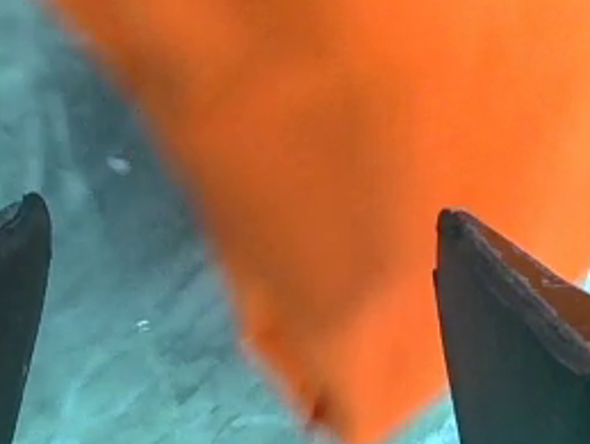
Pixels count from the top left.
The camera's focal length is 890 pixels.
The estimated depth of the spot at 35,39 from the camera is 0.178 meters.
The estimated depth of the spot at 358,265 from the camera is 0.193 meters.
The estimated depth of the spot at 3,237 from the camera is 0.128 meters.
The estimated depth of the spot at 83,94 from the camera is 0.185 meters.
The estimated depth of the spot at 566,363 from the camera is 0.087 meters.
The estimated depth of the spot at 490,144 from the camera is 0.202 meters.
